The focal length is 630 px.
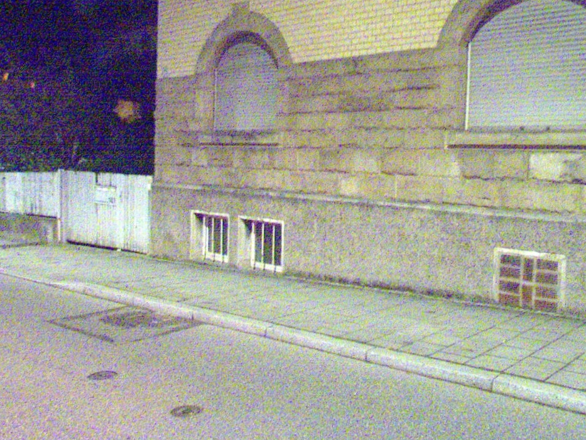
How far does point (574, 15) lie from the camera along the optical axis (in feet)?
19.8

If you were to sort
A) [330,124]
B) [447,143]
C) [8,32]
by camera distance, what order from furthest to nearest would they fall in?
[8,32], [330,124], [447,143]

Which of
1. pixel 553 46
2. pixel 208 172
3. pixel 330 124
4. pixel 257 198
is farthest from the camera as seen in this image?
pixel 208 172

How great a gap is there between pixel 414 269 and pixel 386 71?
2.34 metres

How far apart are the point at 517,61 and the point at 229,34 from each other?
473 centimetres

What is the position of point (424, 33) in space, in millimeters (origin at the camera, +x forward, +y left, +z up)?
(7048, -1523, 2105)

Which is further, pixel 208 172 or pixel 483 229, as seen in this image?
pixel 208 172

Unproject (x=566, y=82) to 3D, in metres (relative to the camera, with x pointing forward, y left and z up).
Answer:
(6.14, -2.79, 1.36)

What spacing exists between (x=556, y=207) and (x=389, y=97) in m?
2.39

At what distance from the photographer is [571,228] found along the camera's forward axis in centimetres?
591

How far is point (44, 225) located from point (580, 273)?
450 inches

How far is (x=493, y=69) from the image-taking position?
6.72 meters

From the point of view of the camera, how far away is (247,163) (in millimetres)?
9379

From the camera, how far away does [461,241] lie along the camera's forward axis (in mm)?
6804

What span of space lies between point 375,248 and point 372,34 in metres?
2.58

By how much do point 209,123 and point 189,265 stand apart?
7.36 ft

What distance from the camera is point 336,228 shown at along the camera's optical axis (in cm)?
809

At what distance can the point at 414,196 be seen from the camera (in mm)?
7281

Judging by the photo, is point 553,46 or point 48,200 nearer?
point 553,46

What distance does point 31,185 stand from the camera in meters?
14.6

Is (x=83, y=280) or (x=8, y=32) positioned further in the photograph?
(x=8, y=32)

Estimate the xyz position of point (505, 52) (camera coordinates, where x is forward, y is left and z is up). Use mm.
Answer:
(6587, -2319, 1769)

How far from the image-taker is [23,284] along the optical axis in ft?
30.8
